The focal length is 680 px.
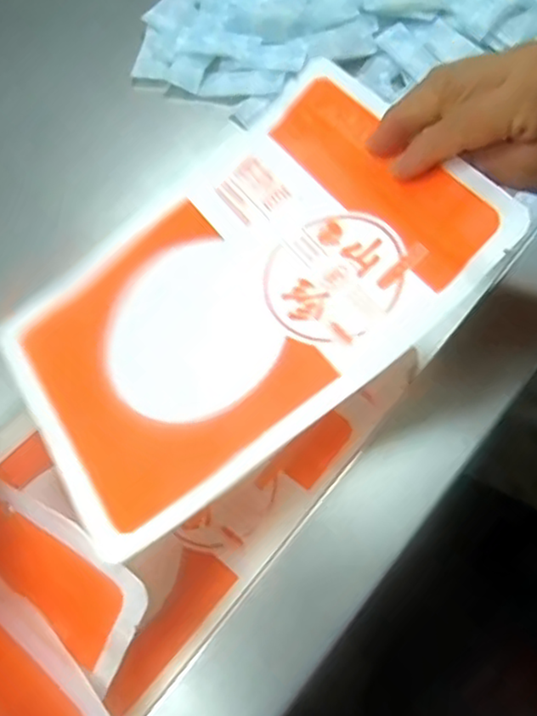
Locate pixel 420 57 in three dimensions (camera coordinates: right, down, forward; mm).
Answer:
(118, -235, 524)

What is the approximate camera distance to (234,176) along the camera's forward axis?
1.236ft

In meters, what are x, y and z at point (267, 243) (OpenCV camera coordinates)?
(-0.001, -0.060, 0.356)

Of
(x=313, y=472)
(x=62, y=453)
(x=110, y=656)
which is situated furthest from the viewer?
(x=313, y=472)

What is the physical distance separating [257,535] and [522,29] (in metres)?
0.426

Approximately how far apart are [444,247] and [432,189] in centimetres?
3.0

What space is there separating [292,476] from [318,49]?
0.338 m

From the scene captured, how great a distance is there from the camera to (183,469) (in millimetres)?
319

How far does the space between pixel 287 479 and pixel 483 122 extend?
208 mm

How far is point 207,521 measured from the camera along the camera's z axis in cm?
37.6

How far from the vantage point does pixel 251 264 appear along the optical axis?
13.87 inches

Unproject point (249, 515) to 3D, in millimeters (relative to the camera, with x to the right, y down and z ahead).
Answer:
(-11, 87, 376)

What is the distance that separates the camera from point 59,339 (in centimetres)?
35.4

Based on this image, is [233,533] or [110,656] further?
[233,533]

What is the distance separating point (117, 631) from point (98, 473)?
7.1cm

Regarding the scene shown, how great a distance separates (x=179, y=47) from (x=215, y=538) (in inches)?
15.30

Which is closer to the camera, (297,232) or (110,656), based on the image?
(110,656)

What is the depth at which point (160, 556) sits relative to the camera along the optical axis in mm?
367

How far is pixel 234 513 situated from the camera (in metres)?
0.377

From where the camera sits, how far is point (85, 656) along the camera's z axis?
0.318m

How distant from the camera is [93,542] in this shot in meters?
0.312

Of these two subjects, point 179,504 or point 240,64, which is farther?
point 240,64

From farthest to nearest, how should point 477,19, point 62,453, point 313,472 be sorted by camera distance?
point 477,19 → point 313,472 → point 62,453
